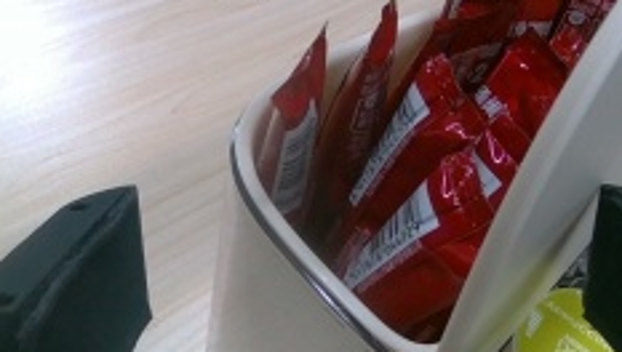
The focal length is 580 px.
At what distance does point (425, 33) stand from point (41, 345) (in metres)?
0.137

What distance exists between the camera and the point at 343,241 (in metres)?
0.153

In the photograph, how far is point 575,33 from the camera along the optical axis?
0.173 meters

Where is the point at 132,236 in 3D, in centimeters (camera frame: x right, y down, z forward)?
(-2.7, 0.9, 8.9)

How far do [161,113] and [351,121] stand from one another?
208 millimetres

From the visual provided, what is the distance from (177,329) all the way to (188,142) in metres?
0.111

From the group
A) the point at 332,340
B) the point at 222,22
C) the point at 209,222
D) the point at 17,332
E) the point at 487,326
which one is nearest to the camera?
the point at 17,332

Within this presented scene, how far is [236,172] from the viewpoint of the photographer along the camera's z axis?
4.83 inches

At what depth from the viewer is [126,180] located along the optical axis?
0.940 feet

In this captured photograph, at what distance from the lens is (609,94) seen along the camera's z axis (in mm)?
65

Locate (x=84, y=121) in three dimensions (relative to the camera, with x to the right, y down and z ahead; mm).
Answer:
(-120, -29, 307)

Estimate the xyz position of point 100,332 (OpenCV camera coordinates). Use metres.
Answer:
(-0.029, 0.021, 0.078)

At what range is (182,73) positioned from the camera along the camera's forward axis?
353mm

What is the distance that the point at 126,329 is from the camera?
87mm

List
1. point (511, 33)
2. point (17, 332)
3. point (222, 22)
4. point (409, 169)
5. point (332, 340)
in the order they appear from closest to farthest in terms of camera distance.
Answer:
1. point (17, 332)
2. point (332, 340)
3. point (409, 169)
4. point (511, 33)
5. point (222, 22)

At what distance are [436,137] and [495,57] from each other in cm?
6.8

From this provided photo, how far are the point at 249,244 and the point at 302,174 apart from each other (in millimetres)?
21

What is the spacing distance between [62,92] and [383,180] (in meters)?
0.241

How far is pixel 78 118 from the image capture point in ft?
1.010

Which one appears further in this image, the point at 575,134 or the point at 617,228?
the point at 617,228

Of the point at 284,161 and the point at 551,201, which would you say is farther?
the point at 284,161

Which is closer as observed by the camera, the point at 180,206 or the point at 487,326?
the point at 487,326

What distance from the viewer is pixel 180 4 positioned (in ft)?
1.321
